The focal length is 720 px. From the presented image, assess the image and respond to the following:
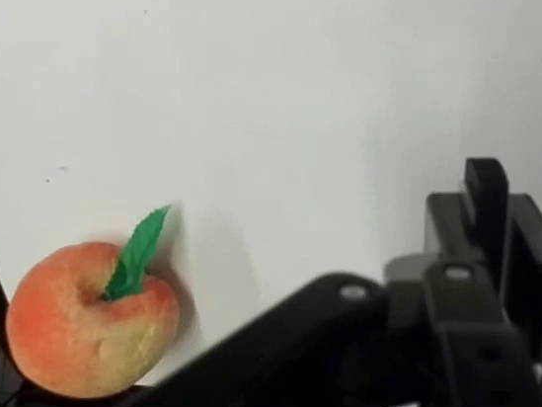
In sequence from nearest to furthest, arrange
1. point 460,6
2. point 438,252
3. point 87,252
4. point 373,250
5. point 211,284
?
point 438,252
point 460,6
point 373,250
point 87,252
point 211,284

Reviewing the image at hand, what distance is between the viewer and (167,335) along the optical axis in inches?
13.66

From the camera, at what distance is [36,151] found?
0.370 meters

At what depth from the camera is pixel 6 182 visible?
387mm

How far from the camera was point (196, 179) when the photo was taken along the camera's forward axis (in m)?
0.341

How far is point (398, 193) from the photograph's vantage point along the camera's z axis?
303mm

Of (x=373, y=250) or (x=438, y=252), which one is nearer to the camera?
(x=438, y=252)

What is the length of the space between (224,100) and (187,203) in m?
0.059

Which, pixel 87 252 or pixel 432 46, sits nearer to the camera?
pixel 432 46

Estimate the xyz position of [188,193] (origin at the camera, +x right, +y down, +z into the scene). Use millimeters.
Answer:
(-38, -5, 347)

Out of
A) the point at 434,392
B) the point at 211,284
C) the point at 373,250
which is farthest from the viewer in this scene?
the point at 211,284

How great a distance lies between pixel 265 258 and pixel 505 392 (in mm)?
262

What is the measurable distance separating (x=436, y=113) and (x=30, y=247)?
23.4 centimetres

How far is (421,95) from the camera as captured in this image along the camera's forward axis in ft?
0.915

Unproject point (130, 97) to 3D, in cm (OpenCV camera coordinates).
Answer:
(-6.2, -4.7, 33.4)

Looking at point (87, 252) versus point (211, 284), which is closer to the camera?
point (87, 252)

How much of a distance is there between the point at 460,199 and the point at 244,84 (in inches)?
6.57

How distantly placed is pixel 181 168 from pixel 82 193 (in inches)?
2.38

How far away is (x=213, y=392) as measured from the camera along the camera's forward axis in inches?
3.76

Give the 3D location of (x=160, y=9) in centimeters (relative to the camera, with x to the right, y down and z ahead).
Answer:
(-4.5, -8.0, 30.8)

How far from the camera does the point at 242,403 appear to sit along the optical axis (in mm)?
93

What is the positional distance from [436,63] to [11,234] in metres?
0.249

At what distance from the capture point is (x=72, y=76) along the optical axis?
13.44 inches
